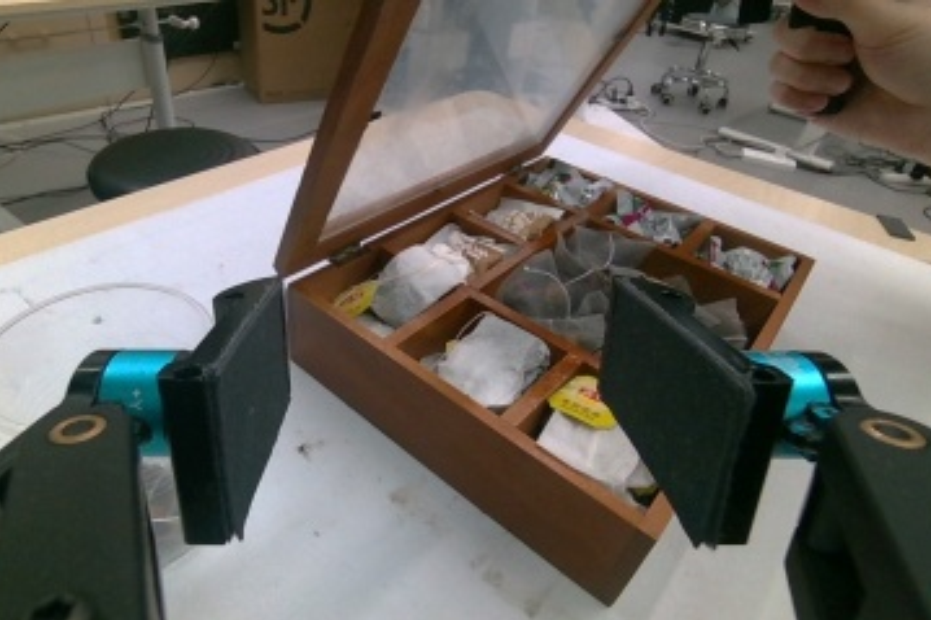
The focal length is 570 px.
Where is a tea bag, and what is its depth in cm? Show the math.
Pixel: (499, 356)
Edge pixels: (465, 335), (522, 387)
Size in the image = √((522 - 465)² + (387 - 335)²) = 77 px
Physical size ≈ 3.6 cm
Distance from the camera = focal length · physical size / size in the image = 570 · 3.6 / 77 = 26.6 cm
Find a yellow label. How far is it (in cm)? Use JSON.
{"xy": [577, 400], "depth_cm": 23.3}
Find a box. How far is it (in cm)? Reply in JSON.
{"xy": [475, 71], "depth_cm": 26.2}
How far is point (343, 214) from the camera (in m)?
0.28
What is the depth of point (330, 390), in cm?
29.6
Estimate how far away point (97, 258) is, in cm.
37.8
